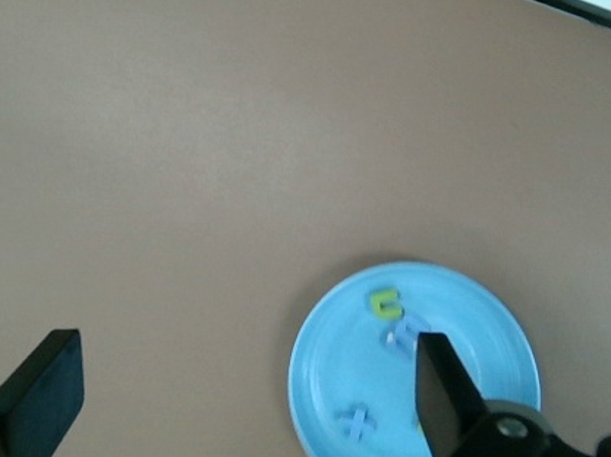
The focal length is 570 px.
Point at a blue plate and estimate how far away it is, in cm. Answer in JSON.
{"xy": [353, 366], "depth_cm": 48.2}
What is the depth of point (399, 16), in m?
0.514
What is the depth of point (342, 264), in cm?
49.7
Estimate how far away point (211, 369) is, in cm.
50.2
